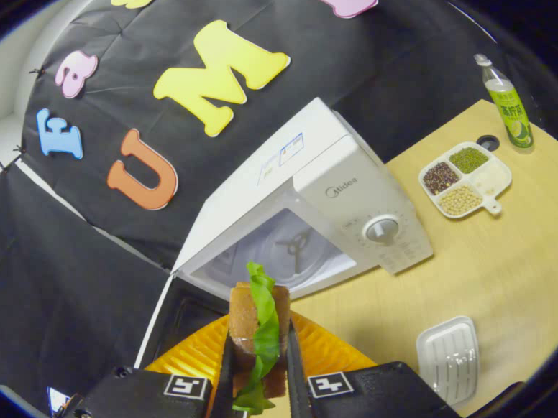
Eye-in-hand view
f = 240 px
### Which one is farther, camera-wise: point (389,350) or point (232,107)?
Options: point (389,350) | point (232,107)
point (232,107)

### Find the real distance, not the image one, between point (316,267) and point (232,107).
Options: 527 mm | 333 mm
527 mm

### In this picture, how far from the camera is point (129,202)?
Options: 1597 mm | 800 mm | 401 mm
800 mm

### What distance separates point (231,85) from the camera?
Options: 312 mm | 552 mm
552 mm

